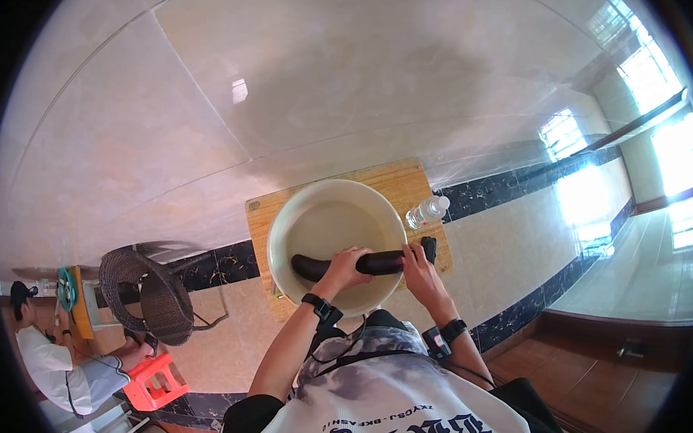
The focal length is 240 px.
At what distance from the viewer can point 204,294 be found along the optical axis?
140.0 cm

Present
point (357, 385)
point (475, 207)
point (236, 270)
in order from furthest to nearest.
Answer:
point (475, 207) → point (236, 270) → point (357, 385)

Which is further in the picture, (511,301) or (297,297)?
(511,301)

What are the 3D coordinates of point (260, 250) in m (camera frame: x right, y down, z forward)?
(-0.271, 0.107, 0.709)

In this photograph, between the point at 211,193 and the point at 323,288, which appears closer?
the point at 323,288

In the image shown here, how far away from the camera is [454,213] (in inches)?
63.26

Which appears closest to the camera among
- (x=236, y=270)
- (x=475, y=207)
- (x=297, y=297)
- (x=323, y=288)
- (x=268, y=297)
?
(x=323, y=288)

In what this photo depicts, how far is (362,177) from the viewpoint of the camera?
0.761m

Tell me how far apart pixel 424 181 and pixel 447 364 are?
58.8cm

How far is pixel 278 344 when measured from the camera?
0.388m

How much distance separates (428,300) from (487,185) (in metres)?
1.672

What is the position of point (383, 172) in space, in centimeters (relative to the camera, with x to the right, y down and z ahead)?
(12.0, -14.5, 76.6)

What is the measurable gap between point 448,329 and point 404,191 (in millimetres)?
476

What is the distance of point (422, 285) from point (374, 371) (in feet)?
0.699

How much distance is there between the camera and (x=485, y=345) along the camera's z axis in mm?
1480

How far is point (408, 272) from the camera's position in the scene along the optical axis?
50.6cm

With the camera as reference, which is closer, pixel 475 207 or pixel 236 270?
pixel 236 270

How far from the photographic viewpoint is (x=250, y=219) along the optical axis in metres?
0.719

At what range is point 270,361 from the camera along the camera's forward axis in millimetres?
355

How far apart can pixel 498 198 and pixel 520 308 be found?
99.3 centimetres

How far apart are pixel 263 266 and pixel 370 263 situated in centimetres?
33.8

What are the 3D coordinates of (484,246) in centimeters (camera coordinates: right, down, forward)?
(105.8, 22.5, 158.9)

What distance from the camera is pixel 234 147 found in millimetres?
404
